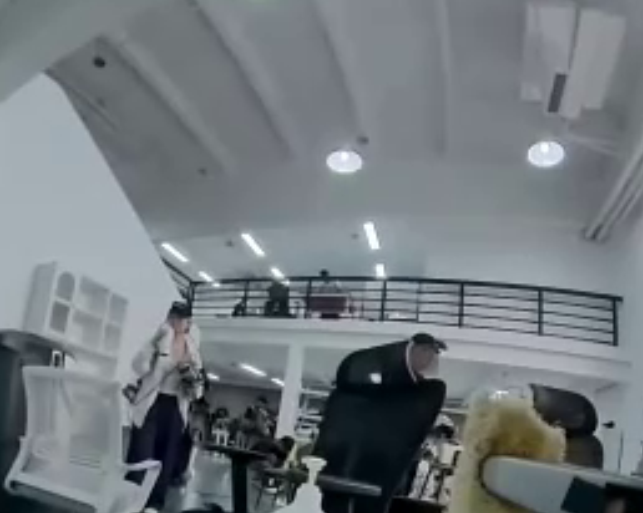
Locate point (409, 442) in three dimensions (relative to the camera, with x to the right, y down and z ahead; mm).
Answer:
(276, 492, 1020)

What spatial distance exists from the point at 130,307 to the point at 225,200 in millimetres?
4182

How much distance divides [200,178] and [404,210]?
3.798 m

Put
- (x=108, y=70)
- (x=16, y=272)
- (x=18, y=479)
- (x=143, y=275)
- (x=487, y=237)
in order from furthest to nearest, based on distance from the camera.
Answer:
(x=487, y=237), (x=108, y=70), (x=143, y=275), (x=16, y=272), (x=18, y=479)

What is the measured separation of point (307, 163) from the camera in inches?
288.87

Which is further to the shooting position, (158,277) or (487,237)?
(487,237)

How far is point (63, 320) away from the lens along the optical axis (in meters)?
2.537

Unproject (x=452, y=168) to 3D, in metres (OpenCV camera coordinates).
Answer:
(2.224, -1.539, 7.077)

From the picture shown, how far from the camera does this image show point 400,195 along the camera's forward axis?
23.446 ft

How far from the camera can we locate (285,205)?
24.190ft

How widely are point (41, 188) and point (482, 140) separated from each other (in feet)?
20.626

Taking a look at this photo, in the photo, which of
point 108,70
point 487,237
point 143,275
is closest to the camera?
point 143,275

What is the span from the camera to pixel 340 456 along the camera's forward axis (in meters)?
1.151

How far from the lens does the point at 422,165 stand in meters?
7.144

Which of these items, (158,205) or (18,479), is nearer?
(18,479)

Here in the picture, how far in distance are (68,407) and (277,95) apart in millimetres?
6092

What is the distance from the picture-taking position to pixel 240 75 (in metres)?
6.069

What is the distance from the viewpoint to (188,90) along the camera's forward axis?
20.494 ft

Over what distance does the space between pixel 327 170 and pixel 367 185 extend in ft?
2.409

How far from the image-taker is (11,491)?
867mm

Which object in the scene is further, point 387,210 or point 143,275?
point 387,210

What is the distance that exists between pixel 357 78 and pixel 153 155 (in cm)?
387.9

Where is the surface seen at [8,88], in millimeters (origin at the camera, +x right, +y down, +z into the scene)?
(-1480, -1042, 1610)
